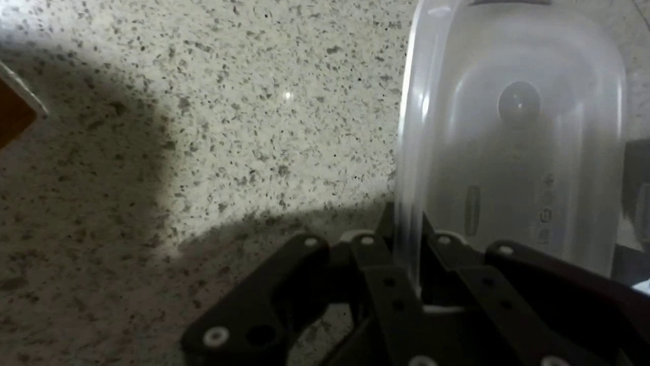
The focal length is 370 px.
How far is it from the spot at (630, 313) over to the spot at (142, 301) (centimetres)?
27.7 cm
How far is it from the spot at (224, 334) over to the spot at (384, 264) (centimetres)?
4.9 cm
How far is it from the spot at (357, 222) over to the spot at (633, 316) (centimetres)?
22.1 cm
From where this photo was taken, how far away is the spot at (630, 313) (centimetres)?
9.2 cm
